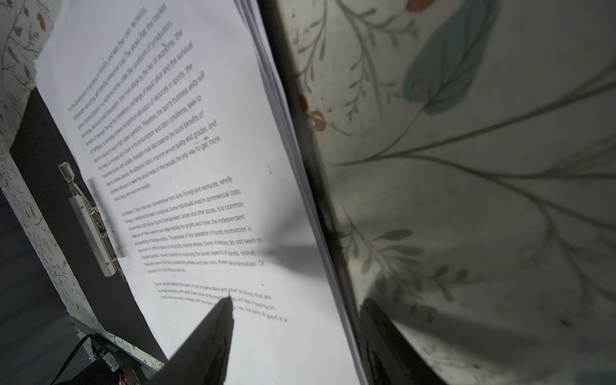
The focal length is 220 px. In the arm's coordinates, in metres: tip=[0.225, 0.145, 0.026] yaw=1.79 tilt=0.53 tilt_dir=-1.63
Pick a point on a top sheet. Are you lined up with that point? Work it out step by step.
Top sheet: pixel (201, 100)
Going straight down, the gripper lands at: (308, 289)
Error right in the picture ≈ -0.054 m
Error up in the picture ≈ 0.082 m
Picture right, in the arm's axes = (cos(yaw), sin(yaw)) = (cos(1.79), sin(1.79)) = (-0.217, 0.976)
Picture up, in the arm's axes = (-sin(yaw), cos(yaw)) = (-0.976, -0.217)
Move = error right × picture right + error up × picture up = -0.054 × (-0.217, 0.976) + 0.082 × (-0.976, -0.217) = (-0.068, -0.070) m
Goal = tip + move = (0.225, 0.145) + (-0.068, -0.070) = (0.157, 0.075) m
Distance to move = √((-0.068)² + (-0.070)²) = 0.098 m
Lined up (within 0.02 m)? 0.098 ≥ 0.02, so no
